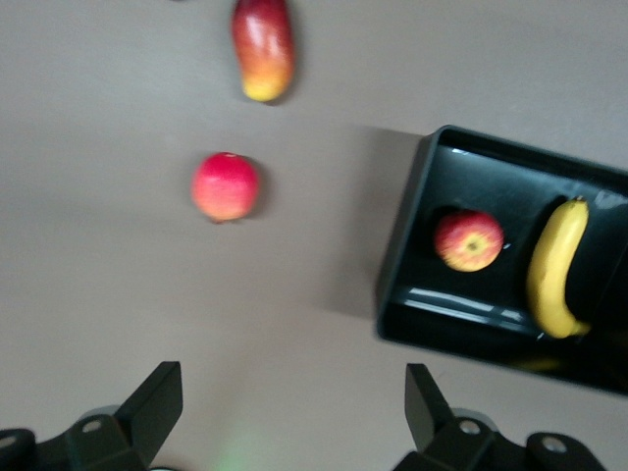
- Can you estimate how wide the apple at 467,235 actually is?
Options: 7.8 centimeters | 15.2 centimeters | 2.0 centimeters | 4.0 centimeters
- 7.8 centimeters
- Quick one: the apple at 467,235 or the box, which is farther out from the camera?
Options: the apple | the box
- the box
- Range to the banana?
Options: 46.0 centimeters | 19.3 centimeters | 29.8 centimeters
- 46.0 centimeters
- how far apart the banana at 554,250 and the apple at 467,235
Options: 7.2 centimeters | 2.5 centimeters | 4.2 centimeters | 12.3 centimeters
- 12.3 centimeters
